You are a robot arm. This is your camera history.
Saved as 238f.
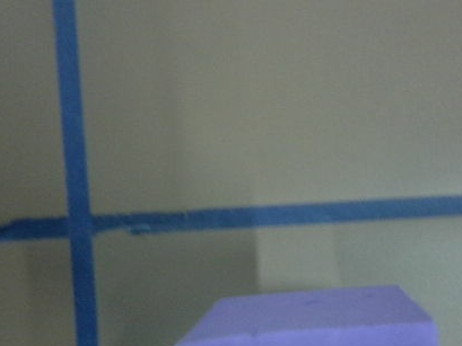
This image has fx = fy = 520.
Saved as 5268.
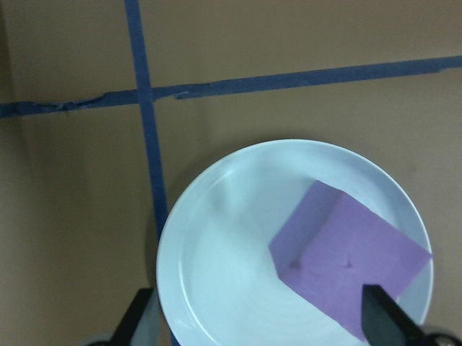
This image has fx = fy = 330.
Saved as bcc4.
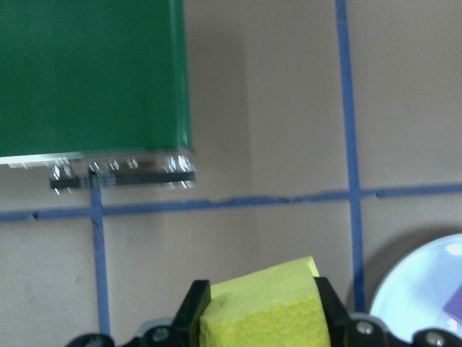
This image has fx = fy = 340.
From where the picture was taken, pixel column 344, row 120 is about 0.32 meters away.
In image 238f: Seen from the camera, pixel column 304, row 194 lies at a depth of 0.24 meters.
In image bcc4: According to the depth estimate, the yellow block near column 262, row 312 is 0.13 meters from the camera.
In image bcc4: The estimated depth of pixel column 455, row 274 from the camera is 0.32 meters.
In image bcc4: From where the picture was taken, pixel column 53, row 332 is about 0.33 meters away.
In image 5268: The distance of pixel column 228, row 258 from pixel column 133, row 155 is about 0.10 meters.
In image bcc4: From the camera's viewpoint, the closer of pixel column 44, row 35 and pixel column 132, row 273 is pixel column 44, row 35.
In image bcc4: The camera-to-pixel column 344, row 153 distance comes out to 0.32 meters.
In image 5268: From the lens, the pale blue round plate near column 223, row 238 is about 0.24 meters away.
